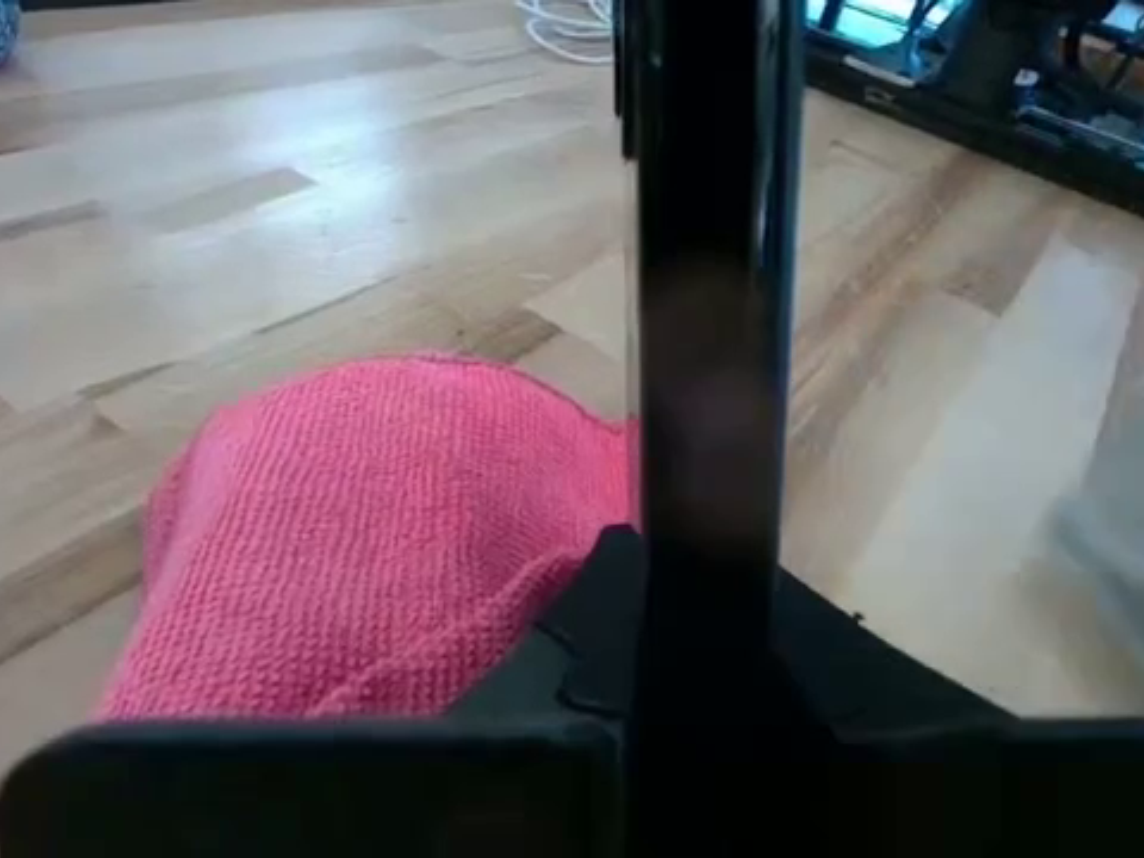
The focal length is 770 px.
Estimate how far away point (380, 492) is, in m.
0.14
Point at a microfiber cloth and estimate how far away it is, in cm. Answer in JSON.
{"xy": [380, 511], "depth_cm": 13.4}
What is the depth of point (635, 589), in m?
0.08
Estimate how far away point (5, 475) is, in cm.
17.1
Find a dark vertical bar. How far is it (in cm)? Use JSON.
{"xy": [720, 70], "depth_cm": 6.0}
